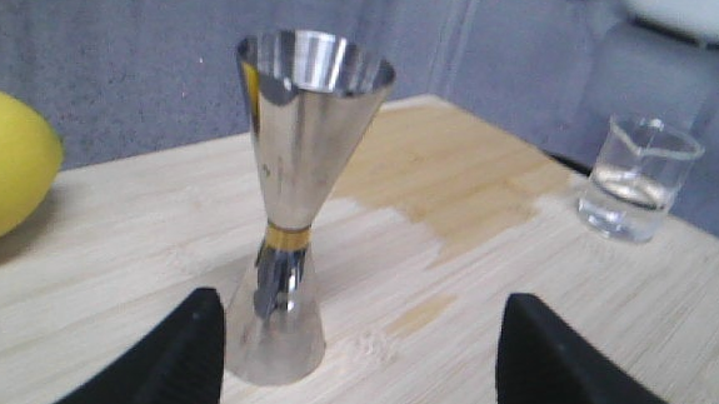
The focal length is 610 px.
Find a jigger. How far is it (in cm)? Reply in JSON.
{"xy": [314, 125], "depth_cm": 16.8}
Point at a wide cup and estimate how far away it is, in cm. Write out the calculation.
Location: (645, 158)
Endpoints: (608, 237), (663, 122)
Size in the image = sqrt((663 - 608)^2 + (237 - 122)^2) = 127 px
Actual size ≈ 7.1 cm
Depth = focal length * actual size / size in the image = 610 * 7.1 / 127 = 34.1 cm
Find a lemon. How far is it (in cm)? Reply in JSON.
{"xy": [14, 150], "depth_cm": 22.8}
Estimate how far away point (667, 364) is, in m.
0.264
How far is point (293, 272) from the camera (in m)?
0.208
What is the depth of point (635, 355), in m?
0.265
